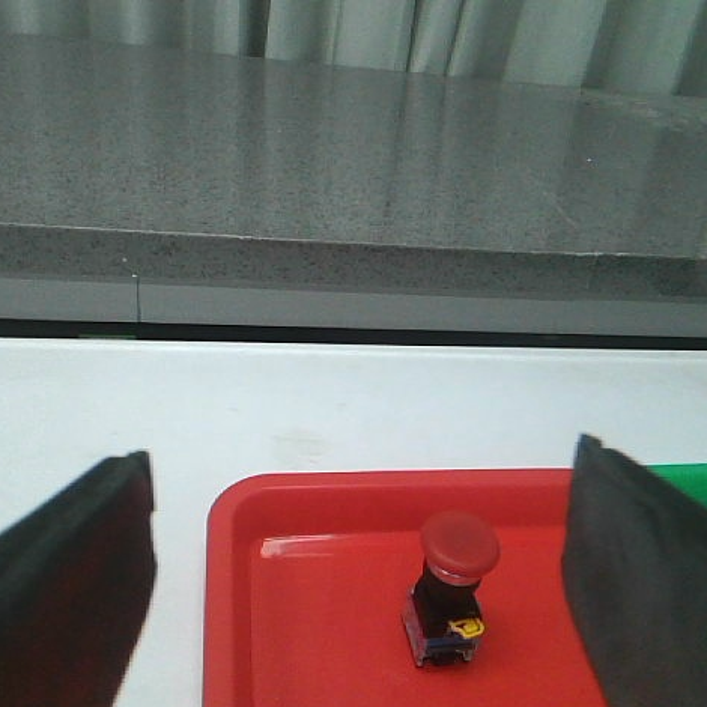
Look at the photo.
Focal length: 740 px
For alignment with the red button at pixel (456, 591), is a left correction of the hand required?
A) No
B) Yes
A
distance camera the red button at pixel (456, 591)
A) 551 millimeters
B) 359 millimeters
B
